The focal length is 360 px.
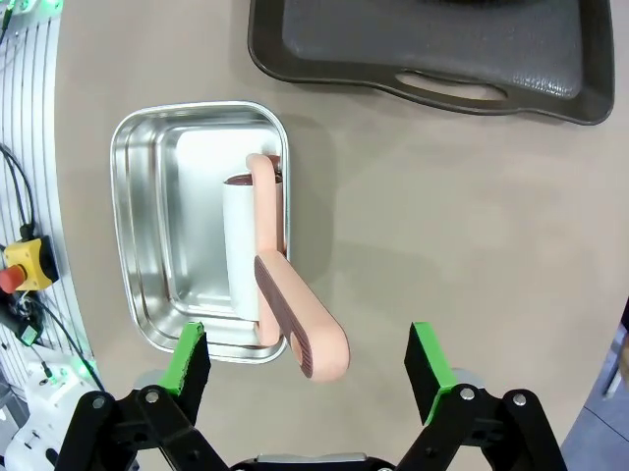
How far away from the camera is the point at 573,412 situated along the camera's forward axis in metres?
0.32

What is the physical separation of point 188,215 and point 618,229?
1.295 ft

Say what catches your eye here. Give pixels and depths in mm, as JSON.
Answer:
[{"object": "roller handle", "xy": [292, 308], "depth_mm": 154}, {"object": "pan", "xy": [139, 225], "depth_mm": 256}]

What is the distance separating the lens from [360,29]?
8.97 inches

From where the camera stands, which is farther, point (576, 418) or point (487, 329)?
point (576, 418)

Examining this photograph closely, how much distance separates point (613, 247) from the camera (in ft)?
0.84

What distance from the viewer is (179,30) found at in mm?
239

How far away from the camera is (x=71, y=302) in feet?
1.65

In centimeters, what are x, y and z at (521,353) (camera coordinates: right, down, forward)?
(20.0, 11.0, 29.7)

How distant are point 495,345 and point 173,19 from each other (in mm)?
404

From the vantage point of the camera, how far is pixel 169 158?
268mm

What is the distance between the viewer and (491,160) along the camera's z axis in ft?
0.82

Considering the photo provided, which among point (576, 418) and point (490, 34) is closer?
point (490, 34)

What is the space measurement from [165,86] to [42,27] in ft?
1.27

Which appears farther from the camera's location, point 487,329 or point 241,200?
point 487,329

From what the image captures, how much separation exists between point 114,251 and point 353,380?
0.26 m

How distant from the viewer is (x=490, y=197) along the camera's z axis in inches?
10.17

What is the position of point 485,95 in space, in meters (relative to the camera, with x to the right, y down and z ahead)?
(0.128, -0.111, 0.235)
